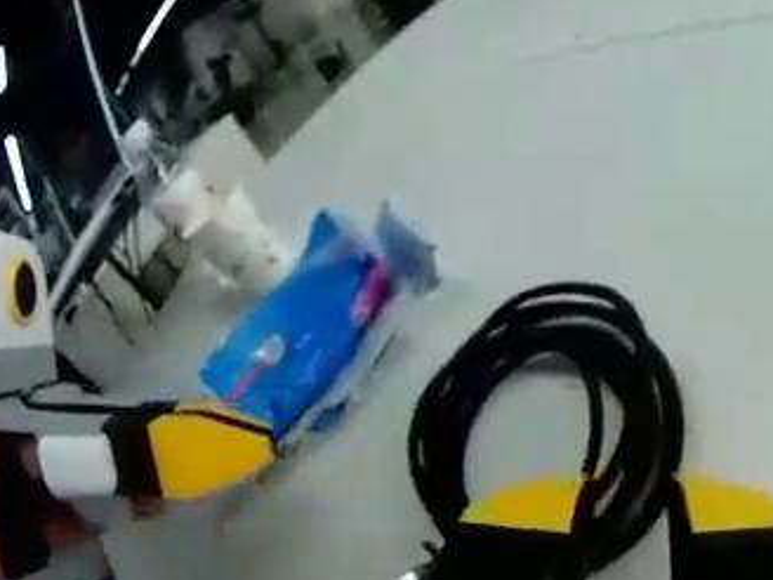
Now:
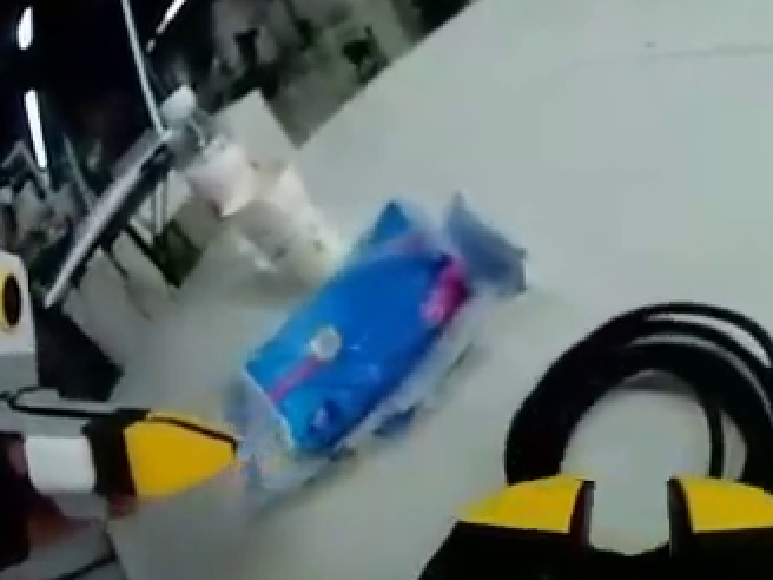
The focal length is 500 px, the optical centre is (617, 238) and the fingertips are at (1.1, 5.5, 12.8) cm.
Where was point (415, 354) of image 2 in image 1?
[346, 352]
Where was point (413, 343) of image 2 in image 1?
[344, 341]
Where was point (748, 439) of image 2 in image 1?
[629, 415]
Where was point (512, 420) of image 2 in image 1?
[416, 408]
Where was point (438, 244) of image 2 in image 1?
[365, 246]
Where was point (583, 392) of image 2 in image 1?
[487, 377]
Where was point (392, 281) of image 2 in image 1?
[327, 286]
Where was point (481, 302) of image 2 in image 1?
[401, 299]
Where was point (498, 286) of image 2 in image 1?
[413, 282]
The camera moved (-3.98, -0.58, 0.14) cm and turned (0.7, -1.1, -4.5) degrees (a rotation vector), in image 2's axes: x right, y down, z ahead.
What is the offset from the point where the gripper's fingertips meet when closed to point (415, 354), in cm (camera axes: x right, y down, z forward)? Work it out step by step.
Same point in image 1: (346, 352)
Lens distortion: too large to triangulate
Depth by eye: about 22.4 cm
Right of the camera: about -9.8 cm
Down from the camera: about 5.6 cm
From the fingertips = (right, down, depth) - fingertips = (-9.8, 5.6, 22.4) - (1.1, 5.5, 12.8) = (-10.9, 0.1, 9.6) cm
Between the fingers? no
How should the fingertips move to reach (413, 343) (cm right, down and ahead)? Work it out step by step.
Same point in image 1: (344, 341)
Lens distortion: too large to triangulate
Depth by eye: about 22.6 cm
Right of the camera: about -10.0 cm
Down from the camera: about 5.1 cm
From the fingertips = (right, down, depth) - fingertips = (-10.0, 5.1, 22.6) - (1.1, 5.5, 12.8) = (-11.1, -0.4, 9.8) cm
Between the fingers? no
